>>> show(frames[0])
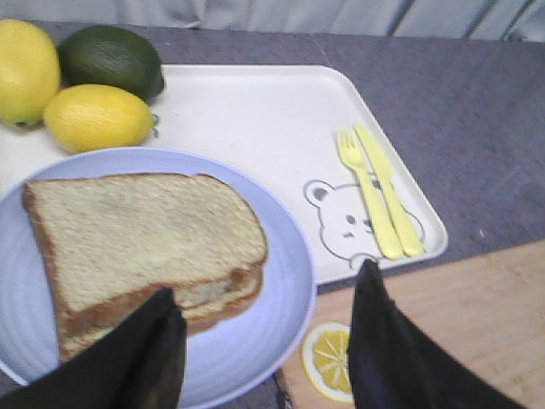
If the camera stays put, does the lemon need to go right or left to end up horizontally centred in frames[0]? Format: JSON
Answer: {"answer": "right"}
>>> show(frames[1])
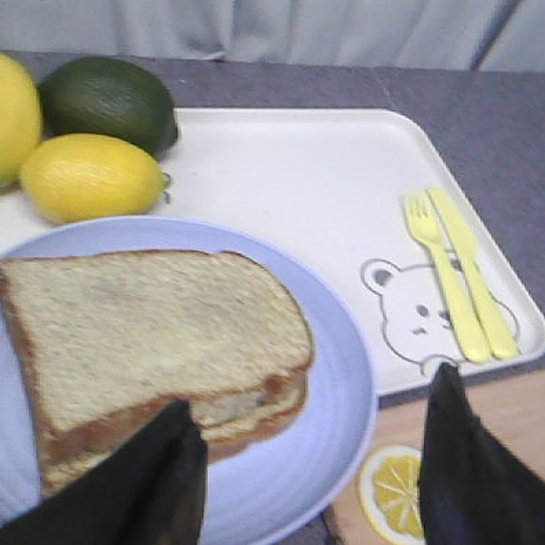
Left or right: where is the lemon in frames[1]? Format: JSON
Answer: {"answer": "left"}
